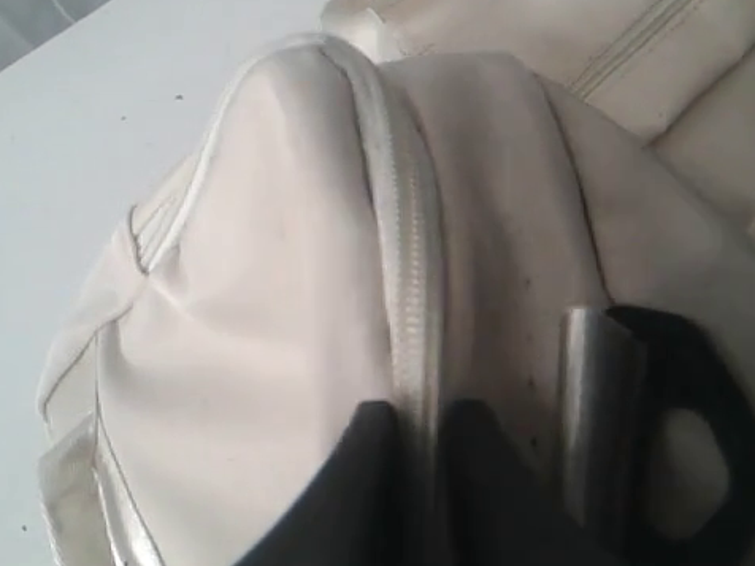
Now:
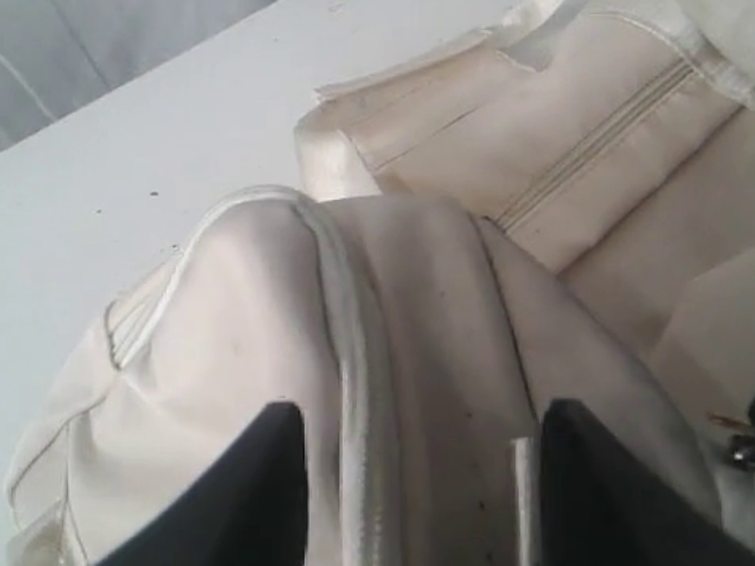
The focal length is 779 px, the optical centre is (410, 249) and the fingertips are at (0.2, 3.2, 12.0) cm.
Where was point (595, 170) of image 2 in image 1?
[664, 44]
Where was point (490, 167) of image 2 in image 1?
[543, 46]
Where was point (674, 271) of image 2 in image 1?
out of view
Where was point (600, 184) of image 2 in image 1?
[670, 60]
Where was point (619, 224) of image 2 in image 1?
[692, 106]
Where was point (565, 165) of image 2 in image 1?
[629, 39]
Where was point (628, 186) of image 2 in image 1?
[703, 61]
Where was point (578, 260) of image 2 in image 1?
[645, 149]
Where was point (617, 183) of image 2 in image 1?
[690, 58]
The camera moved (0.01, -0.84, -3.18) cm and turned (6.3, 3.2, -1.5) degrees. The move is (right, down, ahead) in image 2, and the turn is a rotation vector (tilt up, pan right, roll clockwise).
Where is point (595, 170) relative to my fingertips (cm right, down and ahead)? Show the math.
In image 1: (664, 44)
Lens distortion: small
Corrected for the turn = (664, 44) rotated by (-6.3, -3.2, 1.5) degrees = (616, 142)
Shift in y = 142 − 170 = -28 px
Pixels from centre = 142 − 249 = -107 px
Depth = (focal length × move down − pixels from centre × move ahead) / shift = (779 × (-0.84) − (-107) × (-3.18)) / (-28) = (-654.36 − 340.26) / (-28) = -994.62 / (-28) = 35.5 cm
Right of the camera = (x − centre x) × depth / focal length = (595 − 410) × 35.5 / 779 = 8.4 cm
Down from the camera = (y − centre y) × depth / focal length = (170 − 249) × 35.5 / 779 = -3.6 cm
Offset = (right, down, depth) − fingertips = (8.4, -3.6, 35.5) − (0.2, 3.2, 12.0) = (8.2, -6.8, 23.5) cm
Would closing now pinch that exact spot? no
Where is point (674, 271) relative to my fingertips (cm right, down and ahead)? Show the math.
In image 1: out of view, so can't triangulate
Depth ≈ 32.9 cm
Right of the camera = (x − centre x) × depth / focal length = (674 − 410) × 32.9 / 779 = 11.1 cm
Down from the camera = (y − centre y) × depth / focal length = (271 − 249) × 32.9 / 779 = 0.9 cm
Offset = (right, down, depth) − fingertips = (11.1, 0.9, 32.9) − (0.2, 3.2, 12.0) = (10.9, -2.3, 20.9) cm
Would closing now pinch that exact spot? no
